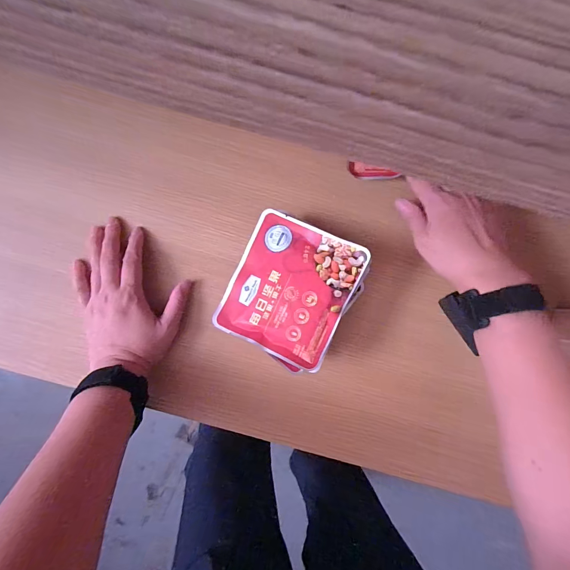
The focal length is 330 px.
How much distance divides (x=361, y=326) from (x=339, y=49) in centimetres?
40.0

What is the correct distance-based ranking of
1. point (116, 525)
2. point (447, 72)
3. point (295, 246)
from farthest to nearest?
point (116, 525) > point (447, 72) > point (295, 246)

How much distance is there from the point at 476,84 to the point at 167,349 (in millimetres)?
487

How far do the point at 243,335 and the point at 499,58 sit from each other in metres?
0.433

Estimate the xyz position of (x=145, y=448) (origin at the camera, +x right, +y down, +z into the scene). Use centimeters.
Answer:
(-45.9, 54.0, 107.9)

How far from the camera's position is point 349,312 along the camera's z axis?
1.251 ft

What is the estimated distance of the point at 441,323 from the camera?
369mm

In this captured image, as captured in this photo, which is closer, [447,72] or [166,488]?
[447,72]

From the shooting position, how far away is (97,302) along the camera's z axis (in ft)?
1.140

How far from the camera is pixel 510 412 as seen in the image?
0.256 meters

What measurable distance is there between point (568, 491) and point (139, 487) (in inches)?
47.61

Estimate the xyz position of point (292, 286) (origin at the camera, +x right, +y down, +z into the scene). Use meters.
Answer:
(0.008, 0.002, 0.318)

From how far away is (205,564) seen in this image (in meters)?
0.441

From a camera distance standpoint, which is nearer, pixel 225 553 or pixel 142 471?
pixel 225 553

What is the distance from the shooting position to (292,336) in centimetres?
31.0

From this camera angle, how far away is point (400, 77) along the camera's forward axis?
453 mm

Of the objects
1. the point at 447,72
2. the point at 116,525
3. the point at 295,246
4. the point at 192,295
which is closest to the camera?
the point at 295,246

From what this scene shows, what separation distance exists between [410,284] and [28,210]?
56.4 centimetres

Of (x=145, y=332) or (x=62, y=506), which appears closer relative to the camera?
(x=62, y=506)

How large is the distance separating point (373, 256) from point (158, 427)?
102.8cm

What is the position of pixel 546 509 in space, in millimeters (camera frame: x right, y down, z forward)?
(183, 157, 224)

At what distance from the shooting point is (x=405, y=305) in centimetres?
37.7

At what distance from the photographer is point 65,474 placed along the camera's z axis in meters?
0.245
